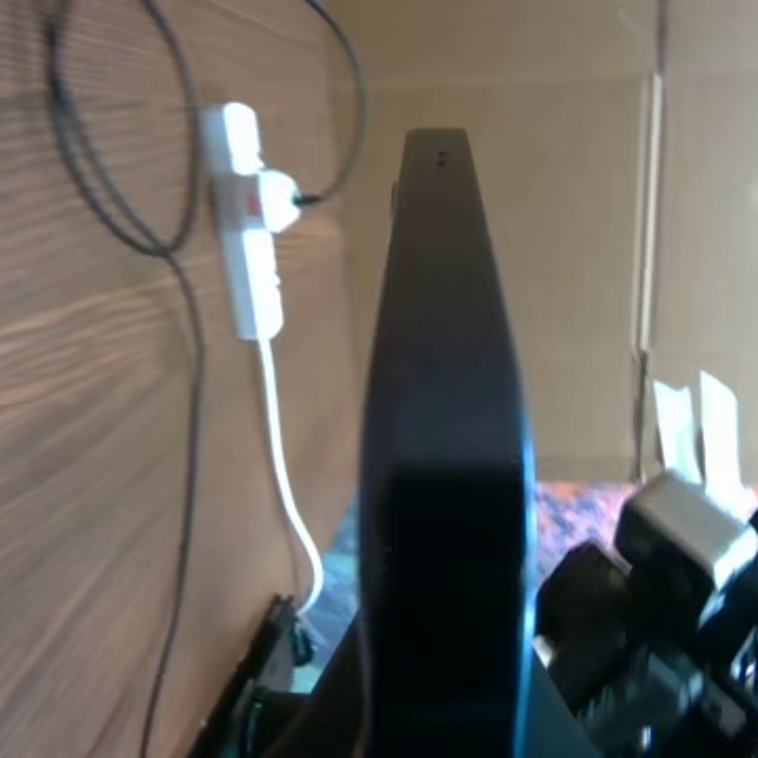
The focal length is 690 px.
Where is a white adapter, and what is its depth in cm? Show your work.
Location: (253, 190)
Endpoints: (240, 104), (277, 334)
Size in the image = sqrt((277 - 240)**2 + (334 - 104)**2) = 233 px
Actual size ~ 20.9 cm
Depth = focal length * actual size / size in the image = 690 * 20.9 / 233 = 61.9 cm
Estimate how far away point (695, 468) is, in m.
1.062
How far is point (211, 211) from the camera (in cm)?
58.8
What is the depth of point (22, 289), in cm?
36.6
